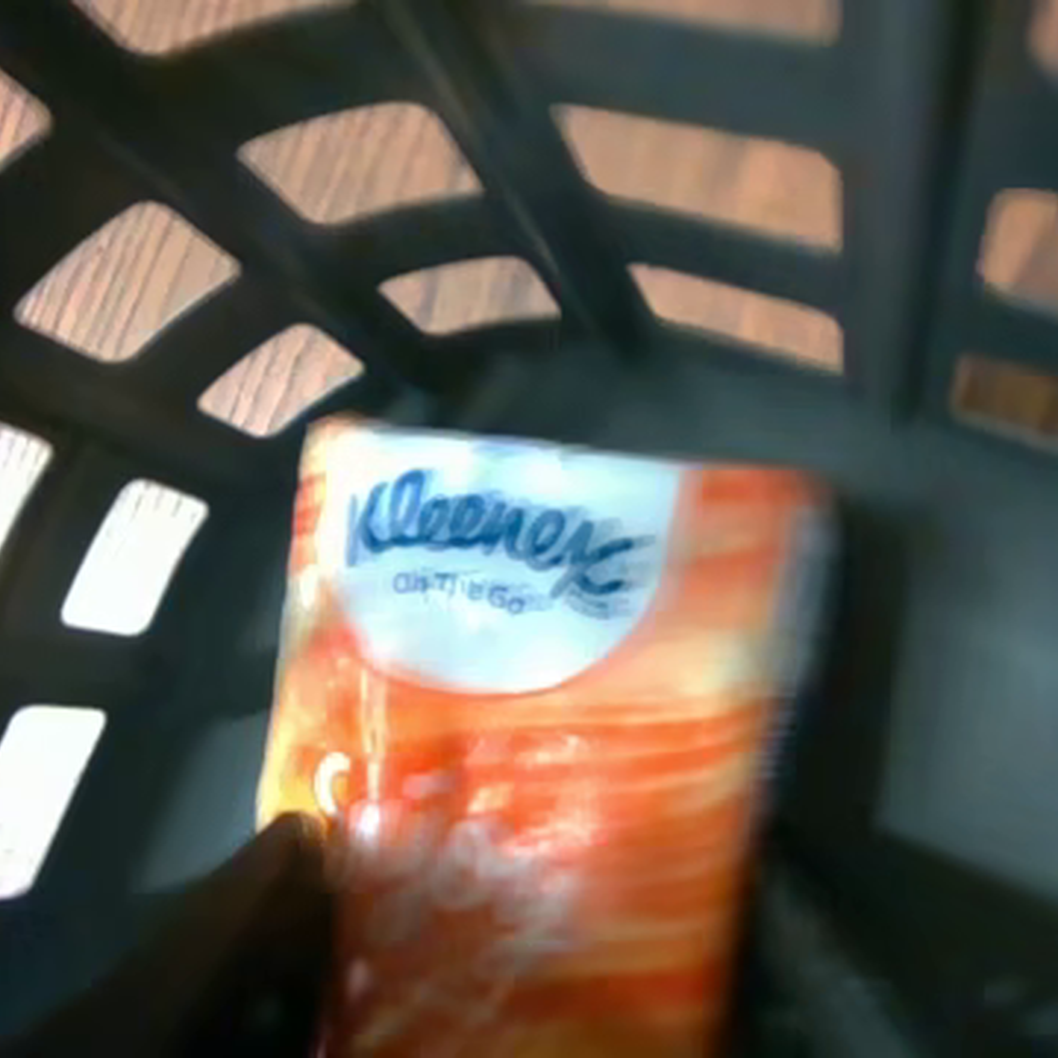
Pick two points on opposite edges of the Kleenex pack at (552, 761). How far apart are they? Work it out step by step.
Real size ≈ 4.5 cm
Endpoints: (273, 726), (765, 788)
Apparent size = √((765 − 273)² + (788 − 726)²) = 496 px
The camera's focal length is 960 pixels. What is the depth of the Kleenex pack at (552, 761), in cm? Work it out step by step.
Depth = focal length × real size / apparent size = 960 × 4.5 / 496 = 8.7 cm
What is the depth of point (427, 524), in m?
0.087
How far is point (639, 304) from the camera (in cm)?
11.1
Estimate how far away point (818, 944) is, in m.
0.068
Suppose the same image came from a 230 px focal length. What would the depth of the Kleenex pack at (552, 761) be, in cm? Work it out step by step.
Depth = focal length × real size / apparent size = 230 × 4.5 / 496 = 2.1 cm
